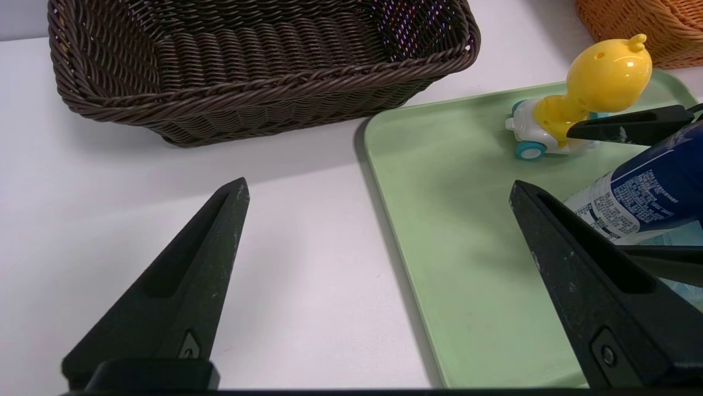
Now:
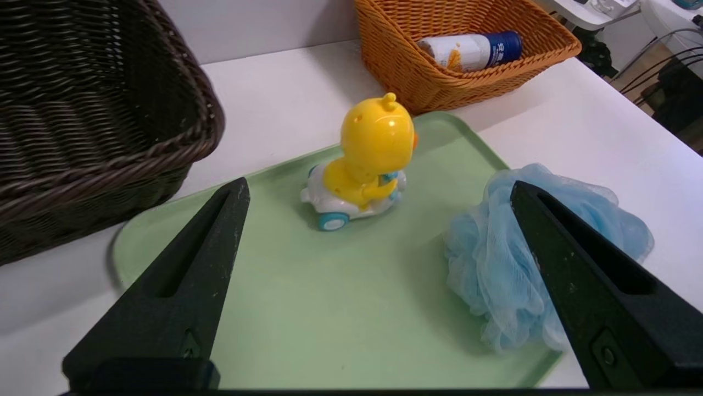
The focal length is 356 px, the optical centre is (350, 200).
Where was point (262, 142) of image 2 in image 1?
[472, 74]
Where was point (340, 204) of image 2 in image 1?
[543, 135]
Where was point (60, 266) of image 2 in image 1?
[325, 138]
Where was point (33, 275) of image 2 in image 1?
[310, 140]
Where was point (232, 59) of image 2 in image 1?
out of view
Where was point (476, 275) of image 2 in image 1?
hidden
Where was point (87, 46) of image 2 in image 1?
out of view
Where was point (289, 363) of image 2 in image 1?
[477, 248]
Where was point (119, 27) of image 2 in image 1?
out of view
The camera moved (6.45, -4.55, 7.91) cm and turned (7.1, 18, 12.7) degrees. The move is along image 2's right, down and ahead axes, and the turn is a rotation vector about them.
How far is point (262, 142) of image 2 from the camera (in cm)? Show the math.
Same point in image 1: (472, 74)
Lens distortion: small
Corrected for the turn = (472, 74) rotated by (-7.1, -18, -12.7) degrees = (331, 116)
Shift in x = 331 − 262 = 69 px
Pixels from centre = 331 − 350 = -19 px
Depth = (focal length × move right − pixels from centre × move ahead) ÷ shift = (356 × 6.45 − (-19) × 7.91) ÷ 69 = (2296.2 − (-150.29)) ÷ 69 = 2446.49 ÷ 69 = 35.5 cm
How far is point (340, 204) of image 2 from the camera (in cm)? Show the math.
Same point in image 1: (543, 135)
Lens distortion: small
Corrected for the turn = (543, 135) rotated by (-7.1, -18, -12.7) degrees = (403, 160)
Shift in x = 403 − 340 = 63 px
Pixels from centre = 403 − 350 = 53 px
Depth = (focal length × move right − pixels from centre × move ahead) ÷ shift = (356 × 6.45 − 53 × 7.91) ÷ 63 = (2296.2 − 419.23) ÷ 63 = 1876.97 ÷ 63 = 29.8 cm
